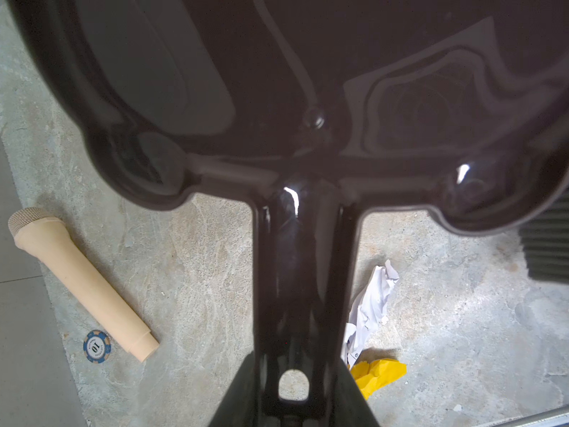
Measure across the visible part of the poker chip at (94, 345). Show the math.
Real span ~ 4.0 cm
Opposite edges: (84, 340), (109, 353)
Span in the image = sqrt((109 - 84)**2 + (353 - 340)**2) = 28 px
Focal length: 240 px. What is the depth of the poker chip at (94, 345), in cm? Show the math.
Depth = focal length * real span / span in the image = 240 * 4.0 / 28 = 34.3 cm
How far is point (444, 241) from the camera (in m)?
0.257
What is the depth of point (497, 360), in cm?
24.8
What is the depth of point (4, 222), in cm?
36.5
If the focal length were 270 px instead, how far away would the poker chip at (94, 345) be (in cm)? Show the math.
Depth = focal length * real span / span in the image = 270 * 4.0 / 28 = 38.6 cm
